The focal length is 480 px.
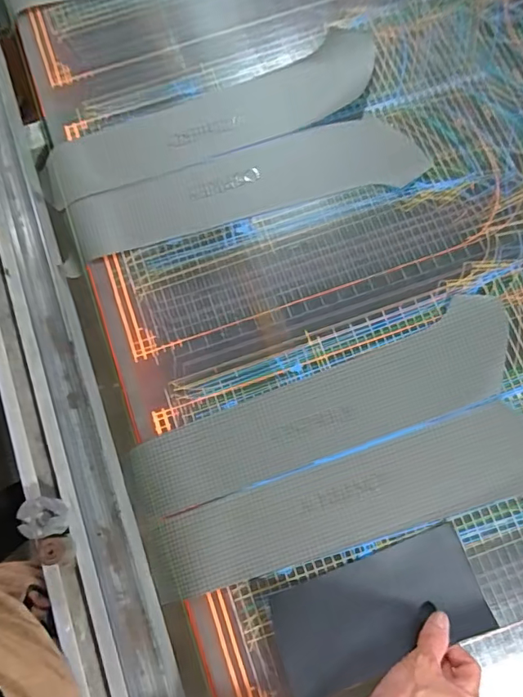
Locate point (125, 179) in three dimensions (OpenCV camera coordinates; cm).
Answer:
(-15.5, -18.4, 60.7)

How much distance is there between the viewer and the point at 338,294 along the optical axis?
539 mm

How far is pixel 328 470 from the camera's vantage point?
0.471 meters

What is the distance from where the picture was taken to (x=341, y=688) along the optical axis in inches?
15.40

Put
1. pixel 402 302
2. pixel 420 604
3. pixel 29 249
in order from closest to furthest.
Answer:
1. pixel 420 604
2. pixel 402 302
3. pixel 29 249

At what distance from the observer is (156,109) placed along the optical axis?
2.122ft

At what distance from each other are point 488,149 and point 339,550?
48.4 cm

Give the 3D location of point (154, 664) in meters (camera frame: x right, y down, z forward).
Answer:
(-0.100, 0.306, 0.417)

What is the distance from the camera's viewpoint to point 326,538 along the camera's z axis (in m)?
0.448

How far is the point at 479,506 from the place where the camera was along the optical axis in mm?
444

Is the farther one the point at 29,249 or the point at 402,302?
the point at 29,249

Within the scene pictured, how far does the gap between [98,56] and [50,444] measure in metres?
0.489

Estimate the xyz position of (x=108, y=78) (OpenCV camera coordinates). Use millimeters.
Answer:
(-184, -317, 662)

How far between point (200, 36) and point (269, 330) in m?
0.404

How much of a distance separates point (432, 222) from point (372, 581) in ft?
1.294

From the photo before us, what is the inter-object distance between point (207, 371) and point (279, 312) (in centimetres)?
10.2

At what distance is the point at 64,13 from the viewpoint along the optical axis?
2.366ft

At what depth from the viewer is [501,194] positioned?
558mm

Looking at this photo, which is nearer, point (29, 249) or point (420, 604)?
point (420, 604)

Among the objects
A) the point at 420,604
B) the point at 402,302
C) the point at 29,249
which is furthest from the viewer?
the point at 29,249

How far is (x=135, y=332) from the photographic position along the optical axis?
21.48 inches

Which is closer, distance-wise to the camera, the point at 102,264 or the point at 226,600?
the point at 226,600

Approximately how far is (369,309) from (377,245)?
0.248ft
